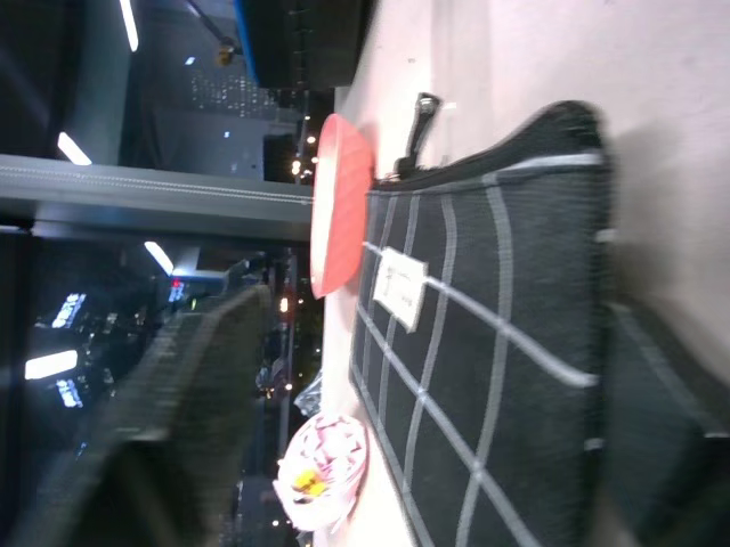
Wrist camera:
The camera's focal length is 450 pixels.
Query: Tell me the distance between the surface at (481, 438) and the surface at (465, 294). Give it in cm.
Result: 3.6
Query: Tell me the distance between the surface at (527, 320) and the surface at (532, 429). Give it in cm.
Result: 2.2
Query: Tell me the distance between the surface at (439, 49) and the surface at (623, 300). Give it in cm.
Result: 16.2
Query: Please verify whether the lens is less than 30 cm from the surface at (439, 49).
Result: Yes.
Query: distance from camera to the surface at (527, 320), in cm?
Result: 9.3
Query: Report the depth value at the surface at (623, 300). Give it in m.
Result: 0.078
